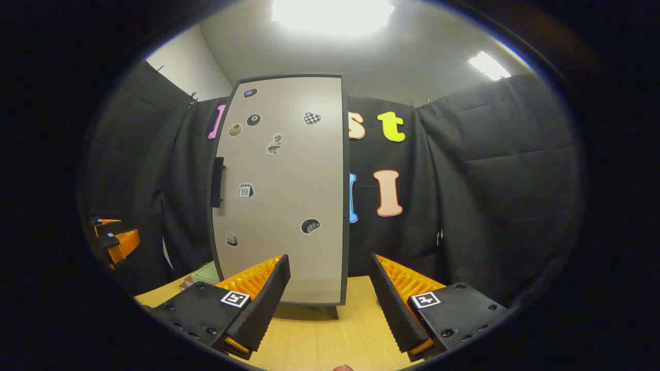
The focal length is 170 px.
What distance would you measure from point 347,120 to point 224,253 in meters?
0.538

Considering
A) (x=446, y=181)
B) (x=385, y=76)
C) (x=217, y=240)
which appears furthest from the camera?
(x=385, y=76)

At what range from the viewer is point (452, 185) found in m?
0.791

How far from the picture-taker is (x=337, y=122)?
1.325ft

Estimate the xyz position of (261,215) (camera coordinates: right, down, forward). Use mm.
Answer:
(-171, 73, 378)

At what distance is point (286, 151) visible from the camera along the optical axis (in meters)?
0.392

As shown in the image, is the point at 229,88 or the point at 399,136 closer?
the point at 399,136

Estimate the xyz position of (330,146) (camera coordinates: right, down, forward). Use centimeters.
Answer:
(-0.1, -12.1, 39.9)

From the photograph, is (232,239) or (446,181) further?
(446,181)

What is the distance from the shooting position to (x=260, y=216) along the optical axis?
0.378 m

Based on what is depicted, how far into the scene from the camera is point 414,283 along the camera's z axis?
85 millimetres

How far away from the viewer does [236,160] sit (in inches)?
14.96

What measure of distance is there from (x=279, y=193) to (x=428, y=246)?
97.5cm

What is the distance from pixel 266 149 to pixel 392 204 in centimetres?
81.9

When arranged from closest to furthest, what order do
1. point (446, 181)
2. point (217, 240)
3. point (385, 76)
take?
1. point (217, 240)
2. point (446, 181)
3. point (385, 76)

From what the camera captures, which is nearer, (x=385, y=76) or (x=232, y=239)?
(x=232, y=239)

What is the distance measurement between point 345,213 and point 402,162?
793 millimetres

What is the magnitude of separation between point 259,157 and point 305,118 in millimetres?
169

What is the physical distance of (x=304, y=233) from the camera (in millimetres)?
384

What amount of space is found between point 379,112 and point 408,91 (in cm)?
139.3

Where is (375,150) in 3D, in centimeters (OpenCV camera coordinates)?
(28.1, -28.0, 99.8)

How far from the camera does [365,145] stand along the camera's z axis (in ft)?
3.275

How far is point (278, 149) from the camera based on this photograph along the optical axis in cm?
39.1
